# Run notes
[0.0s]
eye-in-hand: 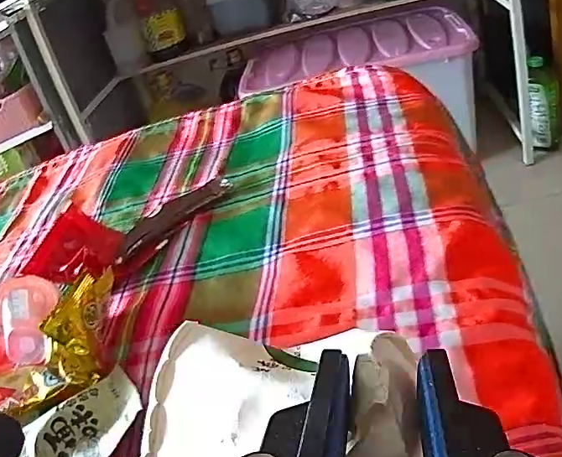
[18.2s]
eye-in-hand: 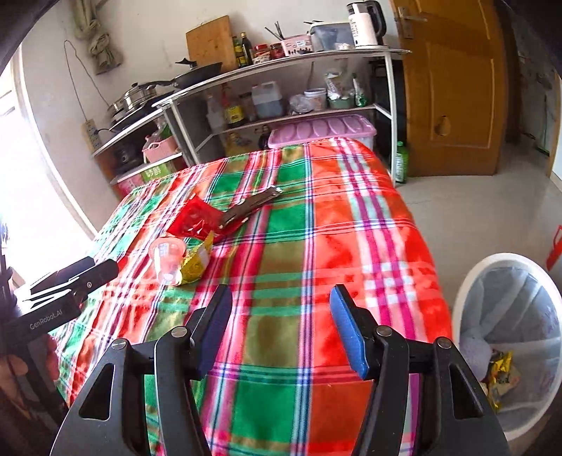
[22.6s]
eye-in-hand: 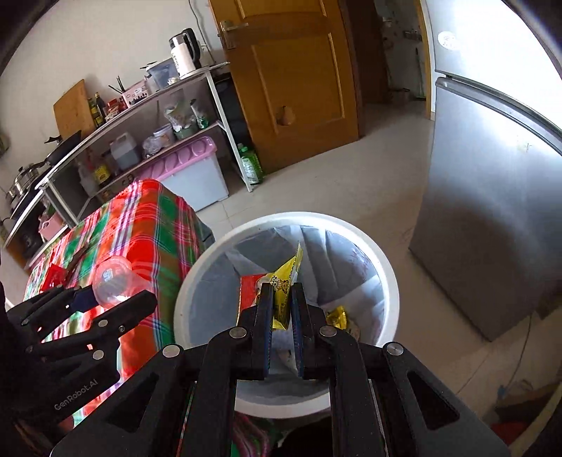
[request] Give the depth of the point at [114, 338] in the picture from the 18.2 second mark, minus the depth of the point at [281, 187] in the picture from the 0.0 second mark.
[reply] -0.167 m.
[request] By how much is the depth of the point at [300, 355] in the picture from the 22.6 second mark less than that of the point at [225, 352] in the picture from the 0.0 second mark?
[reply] 0.066 m.
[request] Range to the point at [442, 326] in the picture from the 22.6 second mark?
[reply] ~0.489 m.
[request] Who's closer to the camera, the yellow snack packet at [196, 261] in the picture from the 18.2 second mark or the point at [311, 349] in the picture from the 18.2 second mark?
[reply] The point at [311, 349] in the picture from the 18.2 second mark.
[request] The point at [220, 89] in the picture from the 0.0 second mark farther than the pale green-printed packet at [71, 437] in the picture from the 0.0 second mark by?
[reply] ~1.192 m.
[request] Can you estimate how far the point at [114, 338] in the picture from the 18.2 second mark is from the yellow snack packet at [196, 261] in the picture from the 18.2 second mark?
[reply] ~0.144 m.
